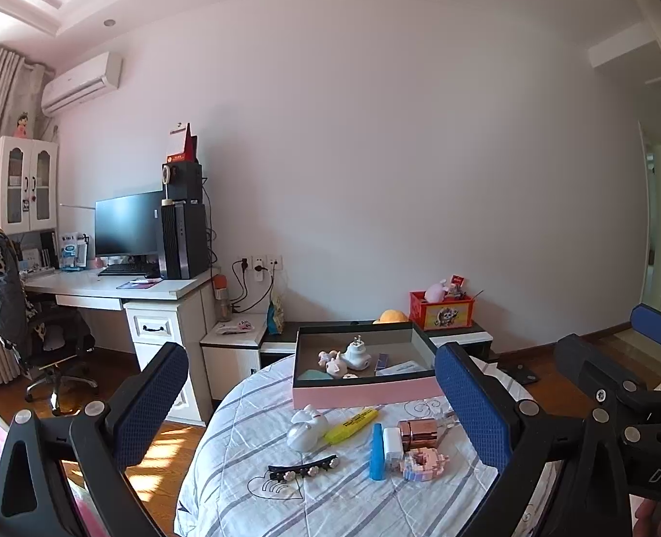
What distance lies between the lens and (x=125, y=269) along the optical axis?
1.452m

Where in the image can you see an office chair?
(25, 317)

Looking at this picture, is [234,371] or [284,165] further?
[284,165]

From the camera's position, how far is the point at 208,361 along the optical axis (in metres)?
1.346

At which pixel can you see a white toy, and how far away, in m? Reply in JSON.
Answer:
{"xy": [306, 431], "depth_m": 0.359}

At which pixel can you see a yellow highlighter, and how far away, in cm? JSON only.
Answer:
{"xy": [352, 425], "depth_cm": 40.6}

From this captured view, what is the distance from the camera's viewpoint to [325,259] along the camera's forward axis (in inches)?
65.23

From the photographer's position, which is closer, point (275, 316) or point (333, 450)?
point (333, 450)

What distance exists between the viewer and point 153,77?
4.714 ft

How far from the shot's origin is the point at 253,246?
163.3 centimetres

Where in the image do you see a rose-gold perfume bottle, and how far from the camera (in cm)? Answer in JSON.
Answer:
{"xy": [420, 433], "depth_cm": 34.8}

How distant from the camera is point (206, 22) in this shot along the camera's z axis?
138.0 cm

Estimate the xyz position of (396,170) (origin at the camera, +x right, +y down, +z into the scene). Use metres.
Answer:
(0.378, -0.551, 1.591)

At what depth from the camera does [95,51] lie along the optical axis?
4.406ft

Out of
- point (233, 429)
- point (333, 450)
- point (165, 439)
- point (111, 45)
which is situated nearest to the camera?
point (333, 450)

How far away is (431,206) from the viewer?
1.627 meters

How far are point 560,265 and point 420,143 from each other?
53.94 inches

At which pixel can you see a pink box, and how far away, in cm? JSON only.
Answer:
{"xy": [364, 395], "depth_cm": 46.9}

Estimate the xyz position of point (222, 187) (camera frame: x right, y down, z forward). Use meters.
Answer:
(-0.612, -0.461, 1.574)

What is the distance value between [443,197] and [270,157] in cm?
101.9

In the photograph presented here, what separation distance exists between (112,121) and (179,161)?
92.2cm

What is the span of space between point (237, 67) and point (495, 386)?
1.973 m

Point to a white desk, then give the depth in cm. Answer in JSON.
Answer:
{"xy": [122, 286], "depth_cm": 119.1}
